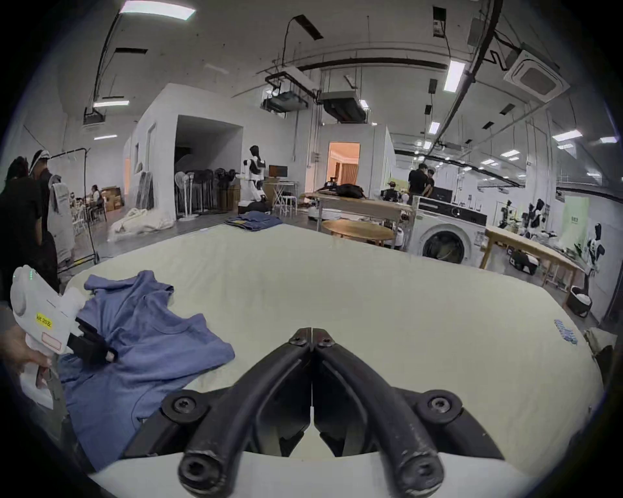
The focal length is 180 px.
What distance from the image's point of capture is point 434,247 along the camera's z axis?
1239 mm

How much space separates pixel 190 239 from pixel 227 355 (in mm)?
656

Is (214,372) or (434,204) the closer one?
(214,372)

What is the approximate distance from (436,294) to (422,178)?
13.146 ft

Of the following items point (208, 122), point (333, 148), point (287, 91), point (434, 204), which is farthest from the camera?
point (333, 148)

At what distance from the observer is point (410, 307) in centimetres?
41.2

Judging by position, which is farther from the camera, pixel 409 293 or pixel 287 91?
pixel 287 91

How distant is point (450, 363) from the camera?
0.773 ft

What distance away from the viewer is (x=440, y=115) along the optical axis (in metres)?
5.374

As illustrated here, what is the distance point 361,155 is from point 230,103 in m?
4.317

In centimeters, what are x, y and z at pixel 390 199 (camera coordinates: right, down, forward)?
(114.9, -72.7, 247.6)

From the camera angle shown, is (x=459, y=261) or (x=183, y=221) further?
(x=183, y=221)

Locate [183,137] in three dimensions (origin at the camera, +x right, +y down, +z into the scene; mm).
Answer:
(-3725, -3245, 3890)

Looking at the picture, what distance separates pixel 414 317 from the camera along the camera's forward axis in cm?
37.2

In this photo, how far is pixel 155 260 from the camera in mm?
494

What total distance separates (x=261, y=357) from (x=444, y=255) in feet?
4.922

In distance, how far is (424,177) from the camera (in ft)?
11.163

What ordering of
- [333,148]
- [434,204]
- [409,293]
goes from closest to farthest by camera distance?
[409,293], [434,204], [333,148]

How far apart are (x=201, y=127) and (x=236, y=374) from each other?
17.690 ft

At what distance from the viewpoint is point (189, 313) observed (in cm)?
31.9

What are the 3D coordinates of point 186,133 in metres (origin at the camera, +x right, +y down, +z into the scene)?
(-3.421, -3.175, 3.640)

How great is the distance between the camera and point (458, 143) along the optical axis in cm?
540.5

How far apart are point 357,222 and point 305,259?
1.541 metres
